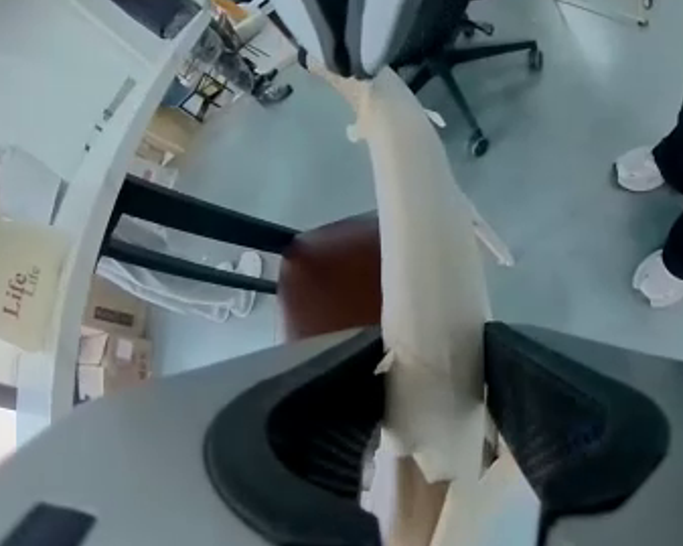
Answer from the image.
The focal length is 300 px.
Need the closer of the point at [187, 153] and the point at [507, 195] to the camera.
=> The point at [507, 195].
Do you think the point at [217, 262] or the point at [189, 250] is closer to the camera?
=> The point at [217, 262].
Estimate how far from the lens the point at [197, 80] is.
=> Approx. 3.06 m.
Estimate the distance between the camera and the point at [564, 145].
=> Approx. 0.64 m.
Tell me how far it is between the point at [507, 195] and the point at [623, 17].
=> Approx. 0.83 m.
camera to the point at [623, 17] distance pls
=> Approx. 0.49 m.
